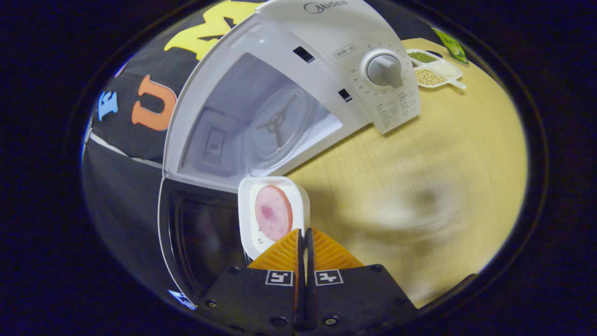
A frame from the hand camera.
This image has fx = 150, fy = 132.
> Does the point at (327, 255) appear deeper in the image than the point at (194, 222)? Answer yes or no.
no
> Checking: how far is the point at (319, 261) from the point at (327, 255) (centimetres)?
roughly 0.9 cm
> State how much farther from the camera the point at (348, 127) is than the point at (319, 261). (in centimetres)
Close to 12.5 cm.
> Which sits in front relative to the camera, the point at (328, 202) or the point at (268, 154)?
The point at (328, 202), it seems.
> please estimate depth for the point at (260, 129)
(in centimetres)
35.9 cm or so.
